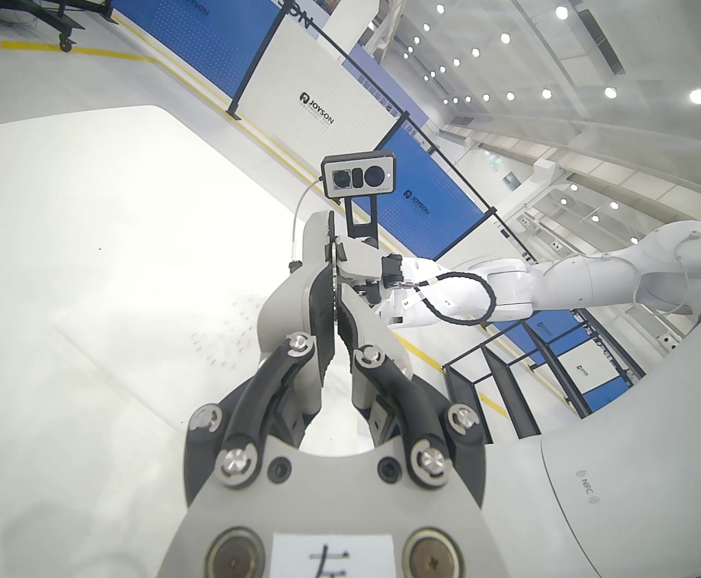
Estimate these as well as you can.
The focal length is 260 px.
Question: depth of point [123, 170]
Tell me briefly.
Answer: About 1.2 ft from the camera.

Question: Camera-to-point [90, 53] range? Answer in a sentence.
Answer: It's about 5.3 ft away.

Question: depth of point [419, 68] relative to point [580, 404], how much more
Tell me briefly.
Answer: Looks like 14.2 ft.

Question: More than 5 ft between the camera and point [477, 382]? Yes or no?
Answer: Yes

Question: How far into the scene is point [504, 67], counting from the camera? Answer in a sentence.
Answer: The depth is 15.4 ft.

